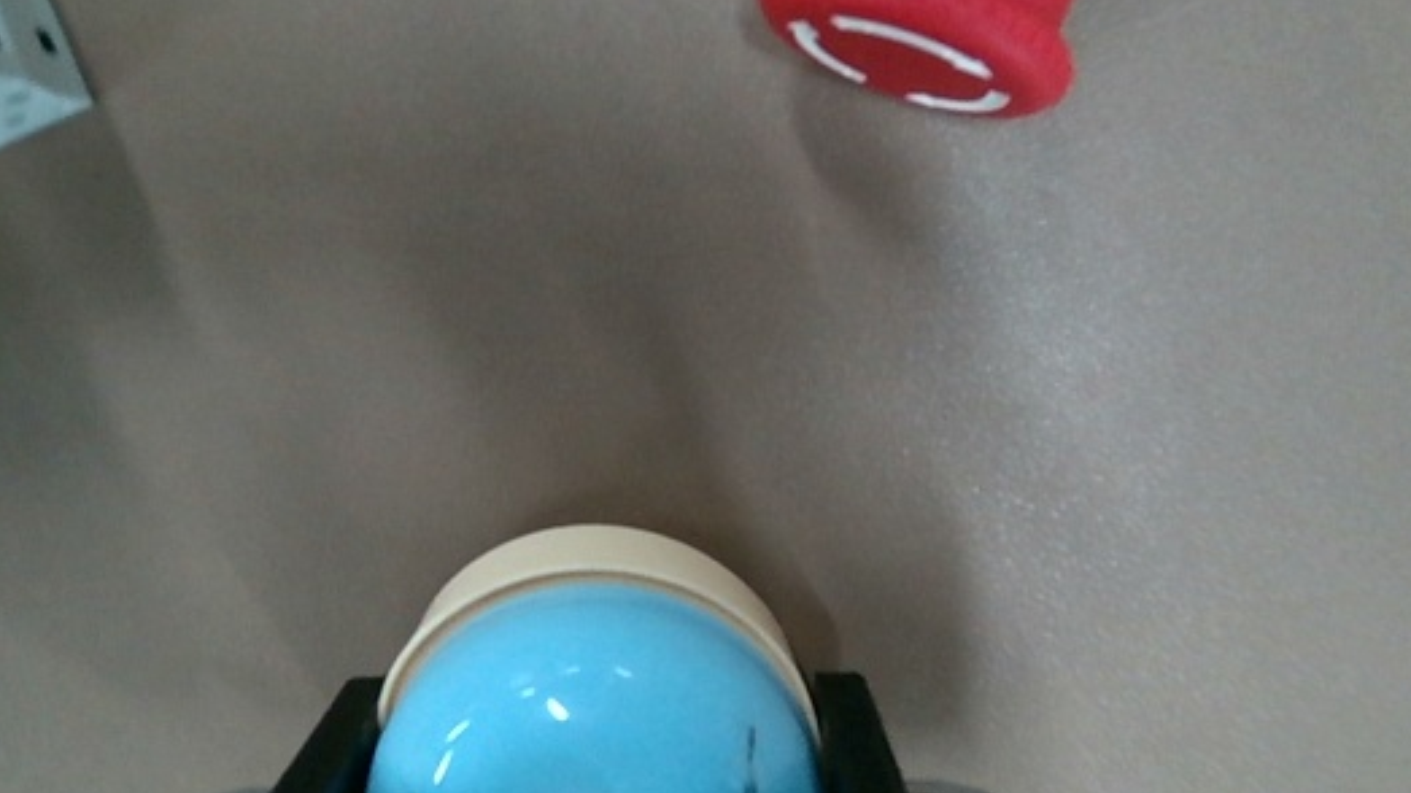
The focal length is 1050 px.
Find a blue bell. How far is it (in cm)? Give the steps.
Pixel: (597, 753)
Endpoints: (376, 753), (818, 753)
Apparent span = 818 - 376 = 442 px
True span ~ 5.5 cm
Distance = focal length * true span / apparent span = 1050 * 5.5 / 442 = 13.1 cm
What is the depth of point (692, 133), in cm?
14.6
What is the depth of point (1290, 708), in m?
0.148
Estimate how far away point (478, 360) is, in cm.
15.2
